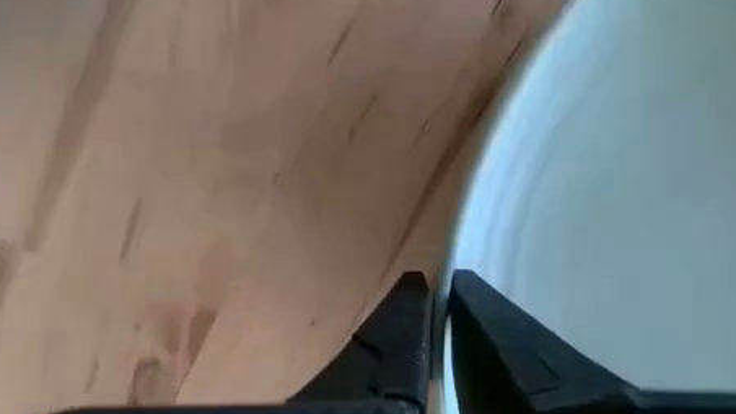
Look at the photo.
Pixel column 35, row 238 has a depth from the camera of 13 cm.
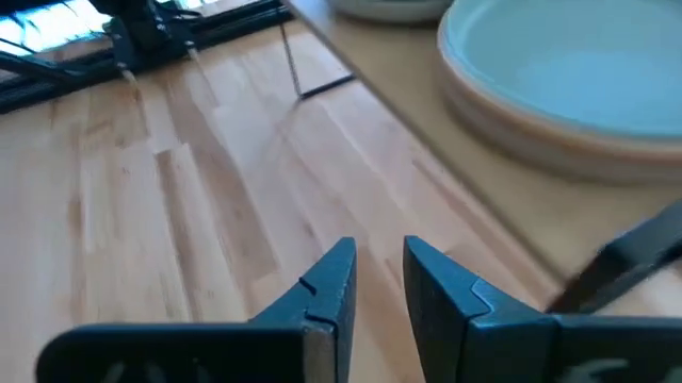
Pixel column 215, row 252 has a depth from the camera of 34 cm.
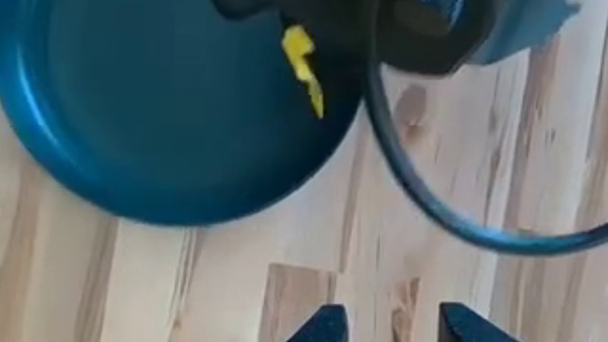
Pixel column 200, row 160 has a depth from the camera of 35 cm.
